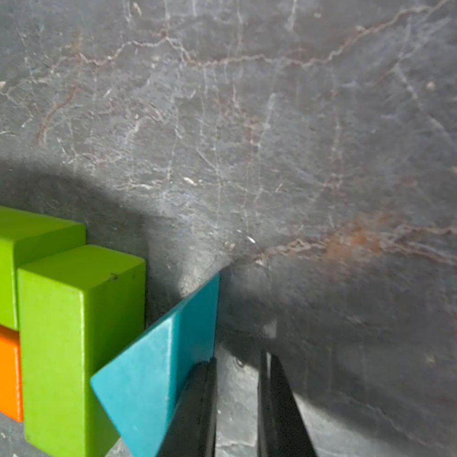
need to line up on the teal triangle at (155, 374), how much each way
Roughly is fine. 24 mm to the left / 15 mm up.
